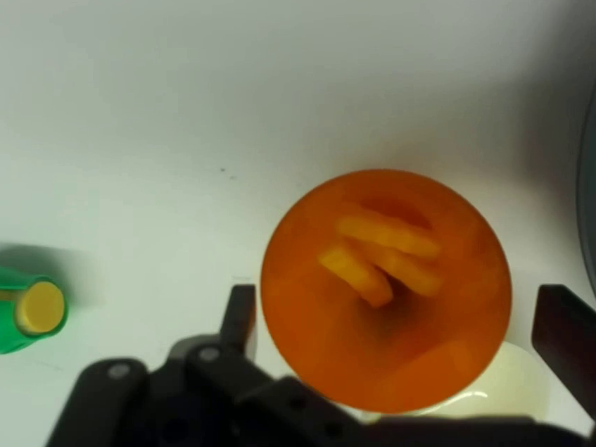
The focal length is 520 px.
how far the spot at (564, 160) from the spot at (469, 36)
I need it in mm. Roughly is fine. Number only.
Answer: 64
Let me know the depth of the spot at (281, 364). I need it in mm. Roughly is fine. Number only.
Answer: 264
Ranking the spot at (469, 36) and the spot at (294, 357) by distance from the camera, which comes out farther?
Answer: spot at (469, 36)
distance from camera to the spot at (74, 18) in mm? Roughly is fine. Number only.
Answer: 240
